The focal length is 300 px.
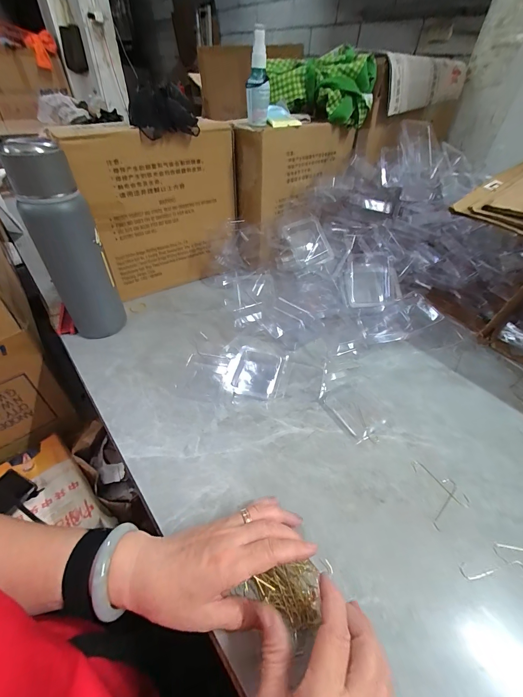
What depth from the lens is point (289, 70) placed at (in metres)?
0.566

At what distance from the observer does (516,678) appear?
23.2cm

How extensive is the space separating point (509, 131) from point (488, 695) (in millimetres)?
1015

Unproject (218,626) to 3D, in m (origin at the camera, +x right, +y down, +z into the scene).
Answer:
(-0.033, 0.216, 0.231)

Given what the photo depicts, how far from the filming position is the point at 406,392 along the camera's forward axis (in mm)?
444

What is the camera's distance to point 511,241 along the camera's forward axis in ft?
1.752

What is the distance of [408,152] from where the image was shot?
57.2 cm

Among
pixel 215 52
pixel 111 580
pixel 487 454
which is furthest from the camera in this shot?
pixel 215 52

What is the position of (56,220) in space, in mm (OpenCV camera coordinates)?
(-267, -168, 388)

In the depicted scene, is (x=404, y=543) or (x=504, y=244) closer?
(x=404, y=543)

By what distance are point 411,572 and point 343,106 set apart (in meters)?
0.733

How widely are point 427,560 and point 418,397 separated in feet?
0.704

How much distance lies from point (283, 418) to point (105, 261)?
0.355 meters

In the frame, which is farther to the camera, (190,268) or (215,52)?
(215,52)

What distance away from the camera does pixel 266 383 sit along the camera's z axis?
17.55 inches

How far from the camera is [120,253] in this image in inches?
20.98

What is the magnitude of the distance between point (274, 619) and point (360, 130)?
31.05 inches

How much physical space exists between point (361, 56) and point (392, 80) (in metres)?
0.077

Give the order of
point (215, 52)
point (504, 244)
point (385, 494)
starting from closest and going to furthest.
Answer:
point (385, 494)
point (504, 244)
point (215, 52)

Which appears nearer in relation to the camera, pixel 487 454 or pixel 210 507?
pixel 210 507

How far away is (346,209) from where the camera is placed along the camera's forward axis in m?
0.660

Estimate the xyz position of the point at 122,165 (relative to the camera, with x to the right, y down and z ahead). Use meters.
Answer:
(-0.215, -0.282, 0.458)

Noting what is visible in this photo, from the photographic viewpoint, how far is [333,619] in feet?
0.674
